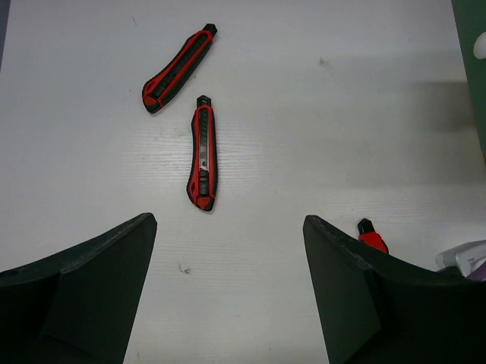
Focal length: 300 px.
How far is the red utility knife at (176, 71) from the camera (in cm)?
44.3
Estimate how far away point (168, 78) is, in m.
0.41
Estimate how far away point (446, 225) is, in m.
0.40
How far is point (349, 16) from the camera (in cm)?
45.1
